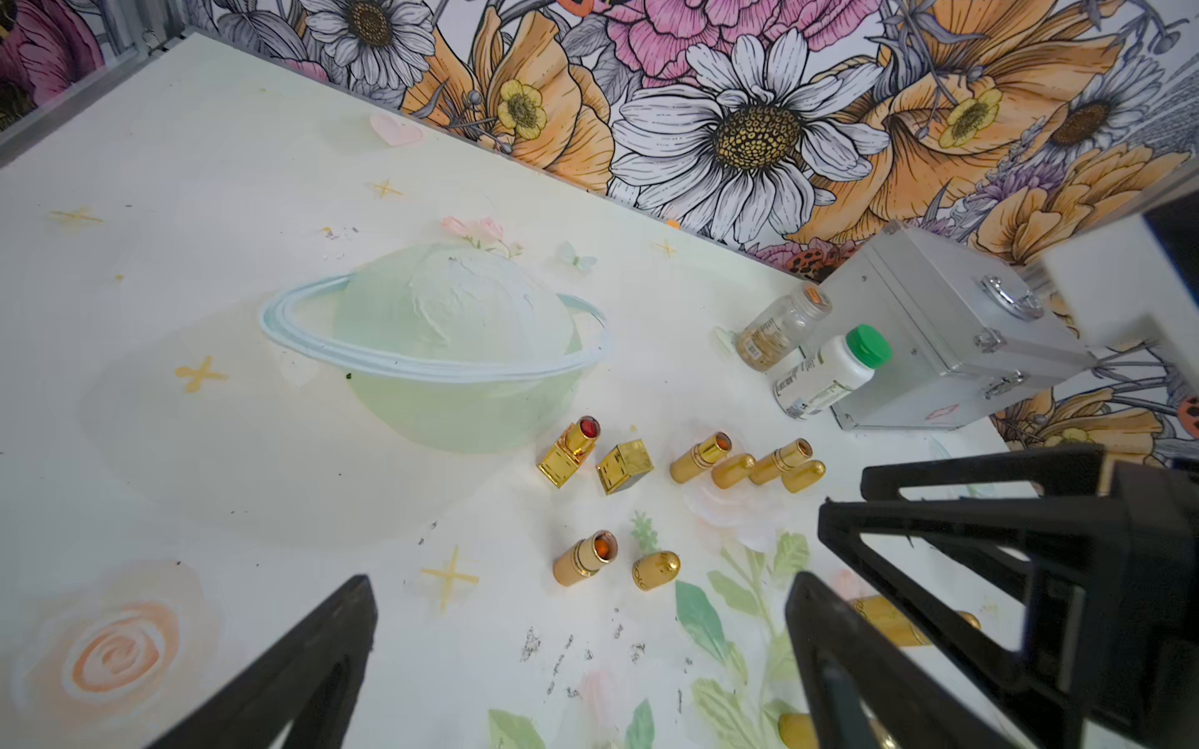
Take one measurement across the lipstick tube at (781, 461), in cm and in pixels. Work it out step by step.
Actual size ~ 5.9 cm
Endpoints: (749, 477), (810, 447)
Apparent size = sqrt((810 - 749)**2 + (477 - 447)**2) = 68 px
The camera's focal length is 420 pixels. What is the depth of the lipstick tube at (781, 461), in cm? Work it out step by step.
Depth = focal length * actual size / apparent size = 420 * 5.9 / 68 = 36.4 cm
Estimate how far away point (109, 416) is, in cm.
22.3
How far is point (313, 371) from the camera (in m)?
0.28
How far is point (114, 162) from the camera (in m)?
0.30
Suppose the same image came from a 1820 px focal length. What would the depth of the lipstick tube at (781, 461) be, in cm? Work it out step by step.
Depth = focal length * actual size / apparent size = 1820 * 5.9 / 68 = 157.9 cm
